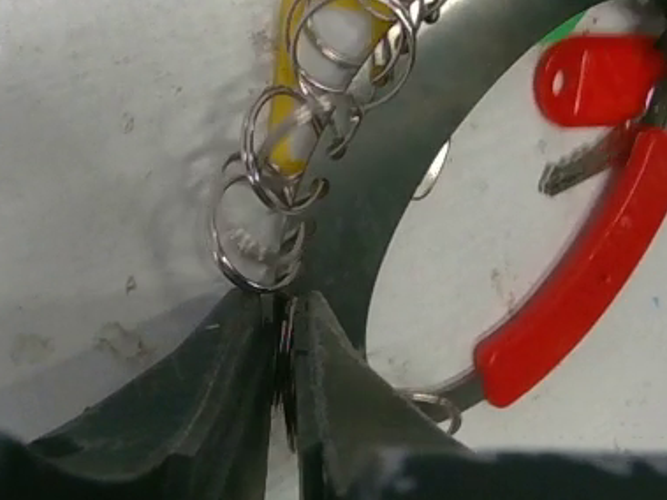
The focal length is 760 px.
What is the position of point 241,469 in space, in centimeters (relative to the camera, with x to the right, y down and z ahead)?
(-1.2, 2.8, 10.0)

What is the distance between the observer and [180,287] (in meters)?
0.144

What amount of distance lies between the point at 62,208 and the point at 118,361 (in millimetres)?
31

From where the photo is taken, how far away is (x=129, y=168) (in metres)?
0.135

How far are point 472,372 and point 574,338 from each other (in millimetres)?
29

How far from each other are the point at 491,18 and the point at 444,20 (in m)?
0.012

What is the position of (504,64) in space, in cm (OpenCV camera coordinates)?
(3.7, -4.0, 16.4)

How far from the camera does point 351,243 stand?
156mm

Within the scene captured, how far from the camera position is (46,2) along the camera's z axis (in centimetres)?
12.4

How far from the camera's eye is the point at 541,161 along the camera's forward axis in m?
0.181

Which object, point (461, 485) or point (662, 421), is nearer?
point (461, 485)

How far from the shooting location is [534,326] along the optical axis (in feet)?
0.604

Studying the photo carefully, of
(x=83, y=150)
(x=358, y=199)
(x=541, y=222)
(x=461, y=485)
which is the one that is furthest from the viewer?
(x=541, y=222)

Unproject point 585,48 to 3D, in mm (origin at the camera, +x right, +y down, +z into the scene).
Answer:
(58, -47, 176)

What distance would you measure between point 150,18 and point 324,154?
0.041 meters

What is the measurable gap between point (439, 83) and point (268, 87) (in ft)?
0.120

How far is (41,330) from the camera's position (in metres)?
0.134

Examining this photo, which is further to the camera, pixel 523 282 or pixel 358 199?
pixel 523 282

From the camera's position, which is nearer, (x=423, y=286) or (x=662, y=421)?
(x=423, y=286)

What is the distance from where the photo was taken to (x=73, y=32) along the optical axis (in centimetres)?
12.7

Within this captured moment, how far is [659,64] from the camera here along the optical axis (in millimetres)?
188

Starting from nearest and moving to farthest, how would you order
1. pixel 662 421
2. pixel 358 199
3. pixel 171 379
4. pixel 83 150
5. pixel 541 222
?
pixel 171 379 < pixel 83 150 < pixel 358 199 < pixel 541 222 < pixel 662 421

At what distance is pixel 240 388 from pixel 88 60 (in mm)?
66
